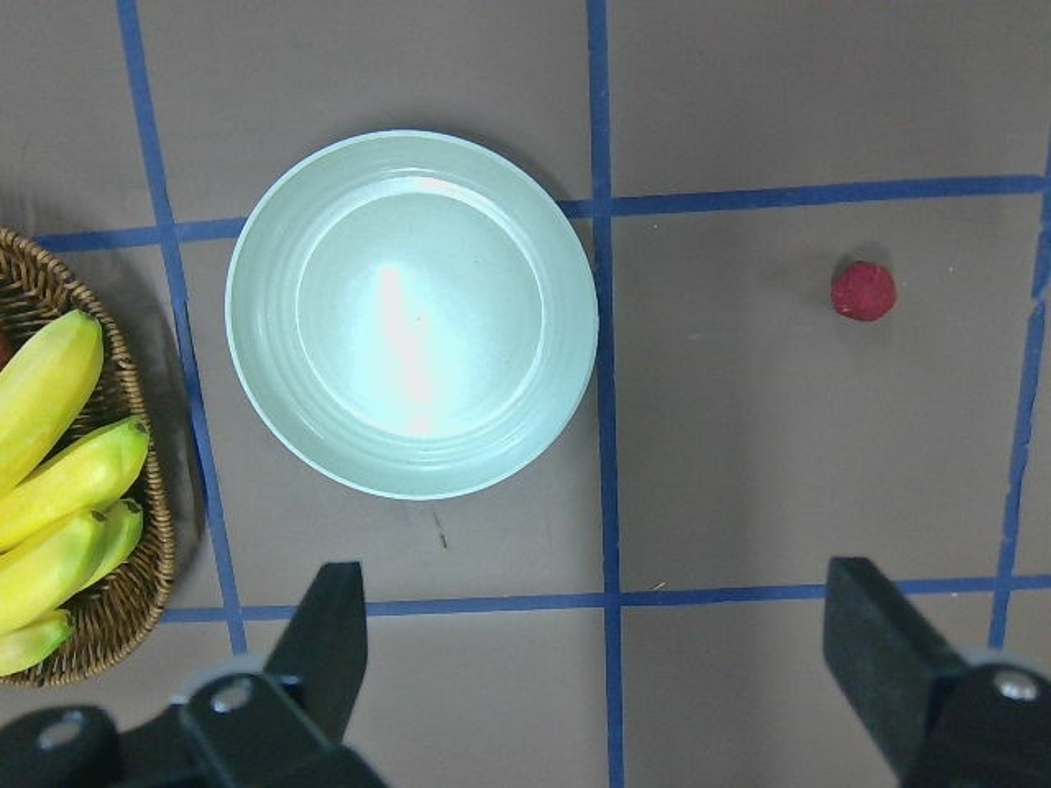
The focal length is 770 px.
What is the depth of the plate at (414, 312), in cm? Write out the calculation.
Actual size: about 19.4 cm
Edges: (225, 315), (596, 315)
Size in pixels = 596 - 225 = 371 px
Depth = focal length * actual size / size in pixels = 770 * 19.4 / 371 = 40.3 cm
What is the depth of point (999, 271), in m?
0.416
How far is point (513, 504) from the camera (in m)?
0.456
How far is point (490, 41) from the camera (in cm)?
38.9
